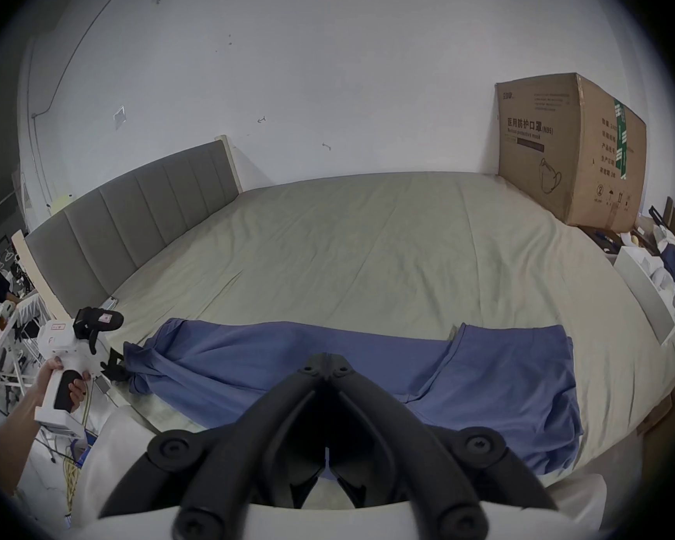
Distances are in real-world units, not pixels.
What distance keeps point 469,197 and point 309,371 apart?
2.558ft

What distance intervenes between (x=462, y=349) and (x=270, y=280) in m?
0.355

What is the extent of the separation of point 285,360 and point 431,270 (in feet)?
0.945

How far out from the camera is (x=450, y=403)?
7.19 inches

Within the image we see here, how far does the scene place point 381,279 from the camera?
1.260ft

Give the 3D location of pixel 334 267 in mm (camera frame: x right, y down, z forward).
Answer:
(-5, -5, 432)

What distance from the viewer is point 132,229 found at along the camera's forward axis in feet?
1.848

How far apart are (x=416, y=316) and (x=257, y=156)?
121.4 centimetres

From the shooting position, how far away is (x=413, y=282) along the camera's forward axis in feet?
1.198

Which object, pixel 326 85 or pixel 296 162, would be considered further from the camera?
pixel 296 162

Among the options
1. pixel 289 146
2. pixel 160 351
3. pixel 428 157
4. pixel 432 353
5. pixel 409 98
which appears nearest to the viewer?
pixel 432 353

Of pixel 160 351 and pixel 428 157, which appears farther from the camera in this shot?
pixel 428 157

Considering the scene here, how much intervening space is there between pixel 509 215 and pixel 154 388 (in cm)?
88.7

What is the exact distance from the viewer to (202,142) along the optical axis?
3.517 feet

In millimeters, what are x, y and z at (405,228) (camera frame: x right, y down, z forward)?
(167, -99, 519)

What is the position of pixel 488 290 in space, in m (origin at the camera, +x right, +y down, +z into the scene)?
(0.252, 0.036, 0.316)

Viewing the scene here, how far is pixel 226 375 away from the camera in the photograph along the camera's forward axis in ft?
0.799

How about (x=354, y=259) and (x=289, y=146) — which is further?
(x=289, y=146)

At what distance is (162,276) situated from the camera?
513 mm

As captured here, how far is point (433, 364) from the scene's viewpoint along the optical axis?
23.0cm

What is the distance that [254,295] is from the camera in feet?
1.300

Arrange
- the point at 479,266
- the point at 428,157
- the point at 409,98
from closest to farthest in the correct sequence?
the point at 479,266
the point at 409,98
the point at 428,157

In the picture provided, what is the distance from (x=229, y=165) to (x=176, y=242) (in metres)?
0.623
